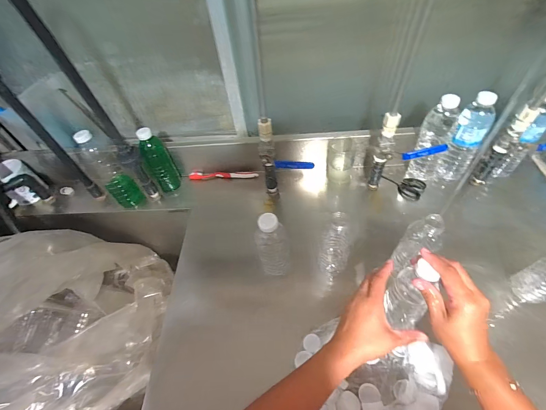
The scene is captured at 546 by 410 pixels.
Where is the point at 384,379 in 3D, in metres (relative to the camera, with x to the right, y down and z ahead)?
(0.181, 0.283, 0.457)

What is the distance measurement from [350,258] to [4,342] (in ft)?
2.429

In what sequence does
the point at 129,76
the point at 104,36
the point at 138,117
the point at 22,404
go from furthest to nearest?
the point at 138,117
the point at 129,76
the point at 104,36
the point at 22,404

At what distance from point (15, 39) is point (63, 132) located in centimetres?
22.9

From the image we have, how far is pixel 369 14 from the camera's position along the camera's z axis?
0.716 m

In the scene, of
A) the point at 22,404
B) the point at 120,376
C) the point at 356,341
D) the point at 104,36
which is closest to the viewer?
the point at 356,341

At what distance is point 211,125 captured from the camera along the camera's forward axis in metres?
0.812

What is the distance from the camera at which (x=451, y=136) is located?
601 millimetres

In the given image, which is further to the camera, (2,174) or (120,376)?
(2,174)

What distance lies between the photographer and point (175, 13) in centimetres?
60.2

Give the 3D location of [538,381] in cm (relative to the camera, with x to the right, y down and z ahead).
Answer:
(44.6, 29.6, 47.5)

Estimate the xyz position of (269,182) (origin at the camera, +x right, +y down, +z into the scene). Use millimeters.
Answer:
(-8, -55, 683)

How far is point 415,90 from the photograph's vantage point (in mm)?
693

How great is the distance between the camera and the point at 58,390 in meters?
0.449

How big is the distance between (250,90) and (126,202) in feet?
1.424

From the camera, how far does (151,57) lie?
0.681 meters

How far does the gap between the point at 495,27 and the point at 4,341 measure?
133.3 centimetres

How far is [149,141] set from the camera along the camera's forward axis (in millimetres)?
650

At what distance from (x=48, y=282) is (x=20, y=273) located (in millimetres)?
54

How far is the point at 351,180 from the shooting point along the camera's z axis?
720 mm

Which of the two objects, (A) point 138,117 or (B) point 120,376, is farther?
(A) point 138,117

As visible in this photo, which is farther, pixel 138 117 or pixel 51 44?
pixel 138 117

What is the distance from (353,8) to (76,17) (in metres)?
0.632
